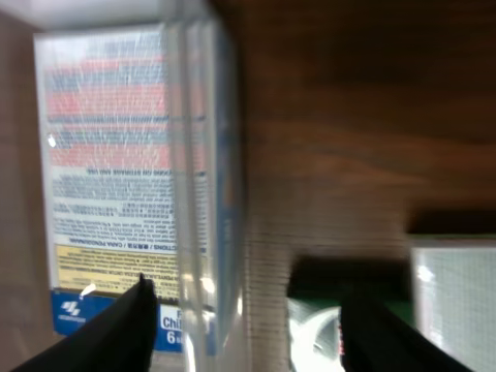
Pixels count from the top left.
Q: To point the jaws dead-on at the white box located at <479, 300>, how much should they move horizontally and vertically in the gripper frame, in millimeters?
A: To line the gripper up with the white box located at <479, 300> in its own frame, it should move 104 millimeters right and 38 millimeters down.
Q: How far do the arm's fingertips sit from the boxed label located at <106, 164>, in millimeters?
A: 124 millimeters.
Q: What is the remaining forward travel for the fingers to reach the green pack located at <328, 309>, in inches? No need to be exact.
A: I'd say 2 inches.
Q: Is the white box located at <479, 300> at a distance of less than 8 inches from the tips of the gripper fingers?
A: yes
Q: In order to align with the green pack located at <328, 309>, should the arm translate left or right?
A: My answer: right.
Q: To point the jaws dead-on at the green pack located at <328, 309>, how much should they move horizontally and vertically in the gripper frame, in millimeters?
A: The gripper should go 40 millimeters right and 55 millimeters down.
